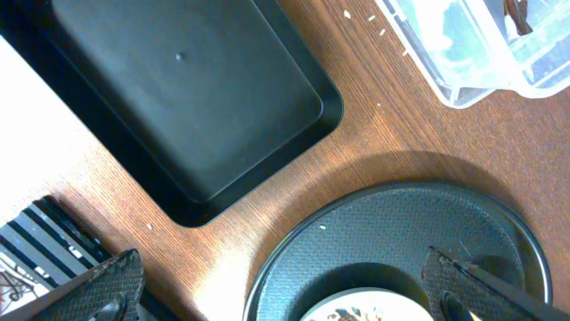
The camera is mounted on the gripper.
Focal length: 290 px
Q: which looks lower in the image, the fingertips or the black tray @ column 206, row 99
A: The fingertips
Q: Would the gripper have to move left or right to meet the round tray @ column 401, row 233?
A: Right
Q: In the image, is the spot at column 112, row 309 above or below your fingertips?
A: Below
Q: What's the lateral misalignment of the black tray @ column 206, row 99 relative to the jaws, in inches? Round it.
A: Left 3 inches
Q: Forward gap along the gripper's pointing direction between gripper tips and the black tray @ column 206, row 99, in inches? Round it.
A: Roughly 8 inches
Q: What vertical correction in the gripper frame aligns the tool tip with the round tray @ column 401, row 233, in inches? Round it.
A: Down 6 inches
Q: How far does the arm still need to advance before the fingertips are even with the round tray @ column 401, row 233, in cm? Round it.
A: Roughly 19 centimeters
